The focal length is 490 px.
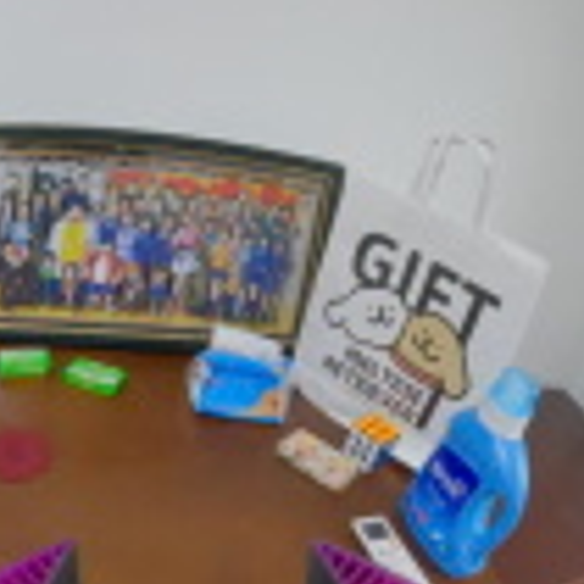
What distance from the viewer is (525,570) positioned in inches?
21.15

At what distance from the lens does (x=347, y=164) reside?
0.87 m

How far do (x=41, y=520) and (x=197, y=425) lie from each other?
26.4 centimetres

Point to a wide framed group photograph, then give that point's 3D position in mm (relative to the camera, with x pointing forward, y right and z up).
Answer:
(147, 241), at (741, -224, 83)

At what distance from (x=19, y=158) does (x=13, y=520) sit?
52.5 cm

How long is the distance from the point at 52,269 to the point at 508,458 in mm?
689

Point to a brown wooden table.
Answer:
[130, 553]

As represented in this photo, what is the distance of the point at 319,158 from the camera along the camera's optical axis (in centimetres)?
84.9

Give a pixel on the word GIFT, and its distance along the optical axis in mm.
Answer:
(431, 297), 639 mm

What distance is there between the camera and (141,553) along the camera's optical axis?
0.42 meters

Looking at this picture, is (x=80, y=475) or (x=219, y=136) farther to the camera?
(x=219, y=136)

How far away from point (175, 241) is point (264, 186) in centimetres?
17.1

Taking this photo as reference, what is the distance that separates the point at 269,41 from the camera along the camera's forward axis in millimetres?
736

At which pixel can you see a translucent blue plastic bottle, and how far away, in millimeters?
[486, 475], 481 millimeters

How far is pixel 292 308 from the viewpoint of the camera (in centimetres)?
86.7

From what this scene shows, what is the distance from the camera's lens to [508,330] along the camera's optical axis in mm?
575

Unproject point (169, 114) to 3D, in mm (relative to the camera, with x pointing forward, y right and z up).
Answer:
(735, -184, 294)

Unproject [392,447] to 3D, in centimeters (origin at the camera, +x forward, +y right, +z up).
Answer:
(67.3, 15.2, -21.9)

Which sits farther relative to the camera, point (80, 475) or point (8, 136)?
point (8, 136)

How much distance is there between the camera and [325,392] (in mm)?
751

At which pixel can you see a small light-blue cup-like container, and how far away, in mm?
(241, 380), 677 mm

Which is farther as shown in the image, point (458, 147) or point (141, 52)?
point (458, 147)
